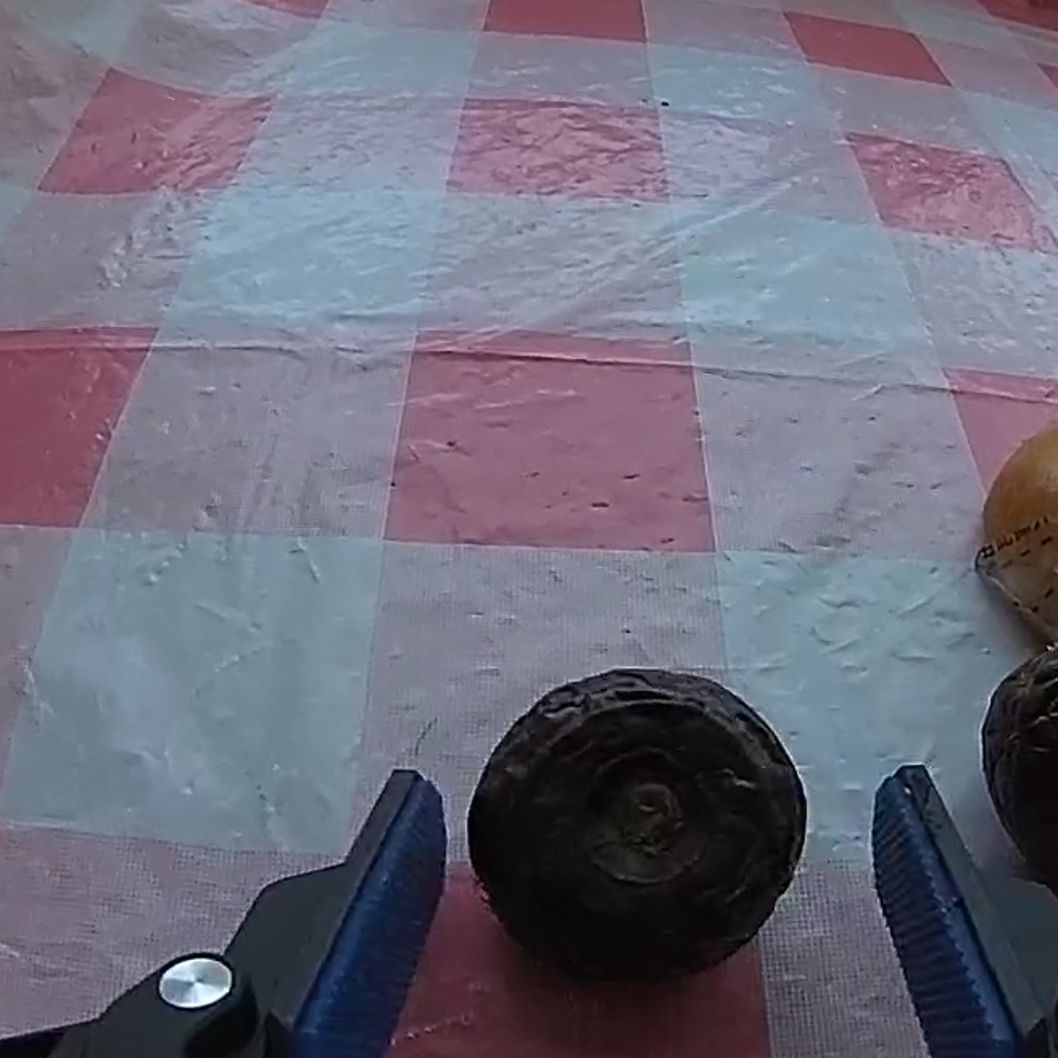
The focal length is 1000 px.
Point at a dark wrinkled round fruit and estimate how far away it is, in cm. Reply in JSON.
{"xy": [636, 814], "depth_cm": 11.3}
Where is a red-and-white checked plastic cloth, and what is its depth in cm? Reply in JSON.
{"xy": [206, 218], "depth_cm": 21.6}
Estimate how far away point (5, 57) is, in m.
0.213
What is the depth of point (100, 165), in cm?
22.4
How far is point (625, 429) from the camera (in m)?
0.188
